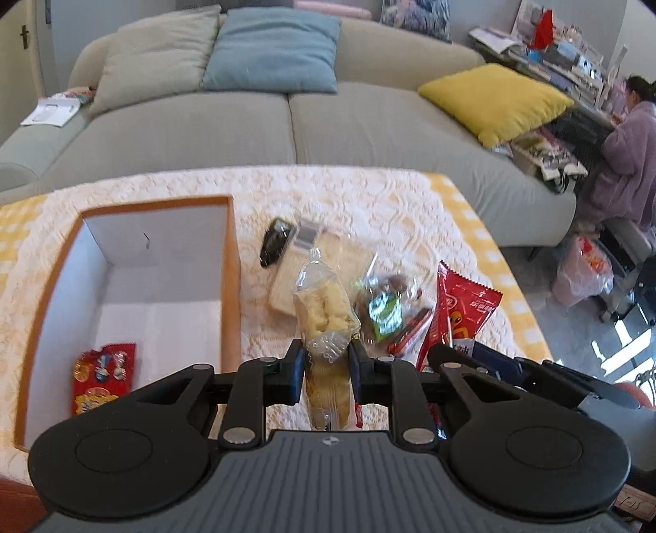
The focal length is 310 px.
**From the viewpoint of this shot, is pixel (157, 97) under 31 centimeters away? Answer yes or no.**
no

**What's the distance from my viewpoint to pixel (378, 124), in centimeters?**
It's 76.4 centimeters away.

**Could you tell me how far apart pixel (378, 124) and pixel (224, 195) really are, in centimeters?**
About 59.8 centimeters, straight-line.

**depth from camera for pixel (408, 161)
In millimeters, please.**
Close to 693 millimeters.

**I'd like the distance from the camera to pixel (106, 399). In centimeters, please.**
24.2 centimeters, roughly.

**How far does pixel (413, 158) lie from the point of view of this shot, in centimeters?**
Looks like 70.1 centimeters.

